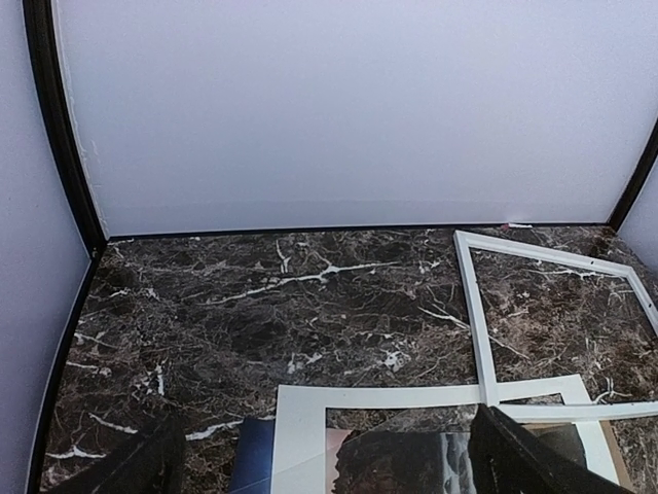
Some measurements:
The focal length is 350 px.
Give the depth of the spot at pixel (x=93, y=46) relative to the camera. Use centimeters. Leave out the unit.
34.6
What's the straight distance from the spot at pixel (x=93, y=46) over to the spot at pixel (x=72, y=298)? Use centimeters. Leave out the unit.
37.0
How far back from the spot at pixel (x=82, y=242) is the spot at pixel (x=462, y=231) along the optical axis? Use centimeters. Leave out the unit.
11.4
